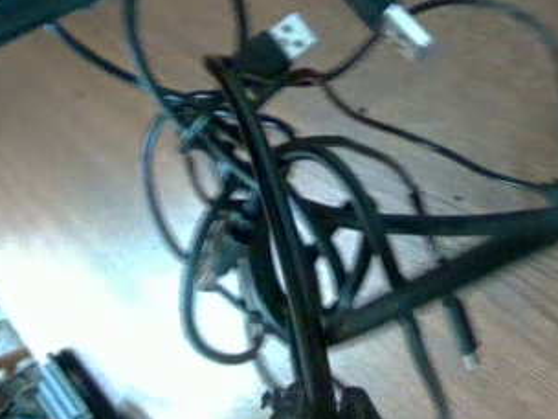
- the spot at [320, 67] depth: 36.1 centimetres
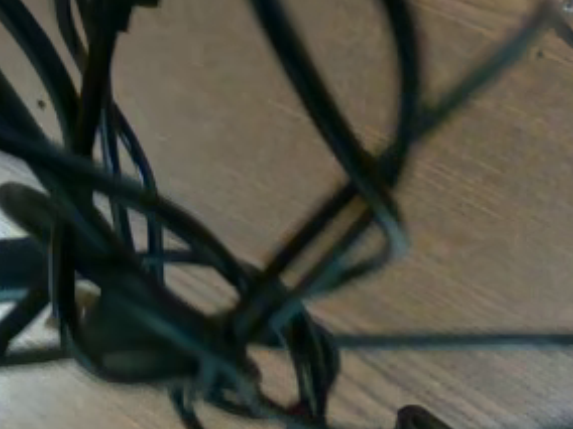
- the spot at [533, 137] depth: 26.7 centimetres
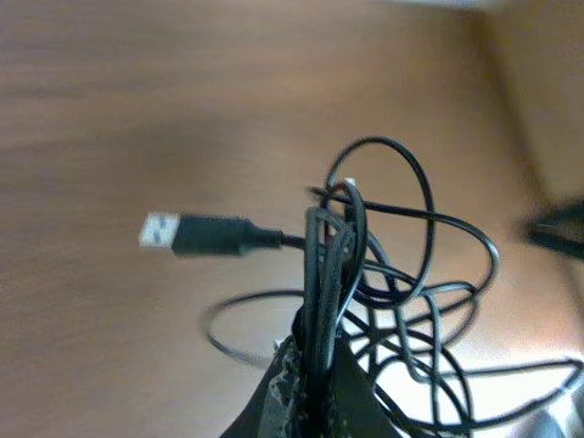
- the spot at [526, 415] depth: 61.4 centimetres
